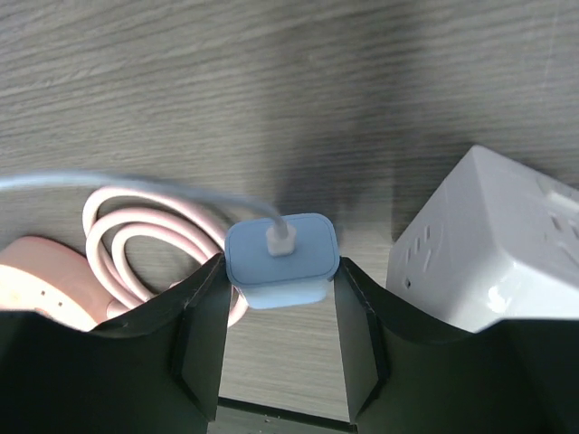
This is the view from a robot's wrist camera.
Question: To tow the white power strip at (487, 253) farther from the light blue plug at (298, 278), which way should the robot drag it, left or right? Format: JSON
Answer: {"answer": "right"}

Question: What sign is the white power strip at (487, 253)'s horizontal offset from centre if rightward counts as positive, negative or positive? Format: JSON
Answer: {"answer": "positive"}

